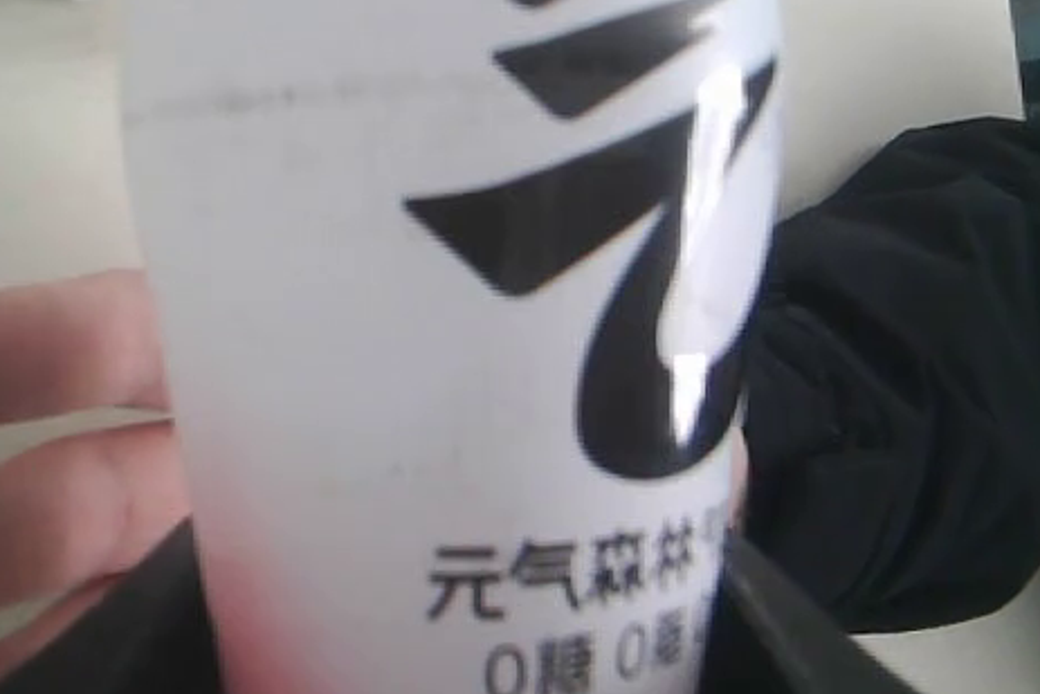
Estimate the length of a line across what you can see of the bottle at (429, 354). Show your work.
Physical size ≈ 4.9 cm
Edges: (167, 354), (740, 354)
Size in pixels = 740 - 167 = 573 px
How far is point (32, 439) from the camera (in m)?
0.219
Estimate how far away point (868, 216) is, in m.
0.353
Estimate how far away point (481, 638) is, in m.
0.088
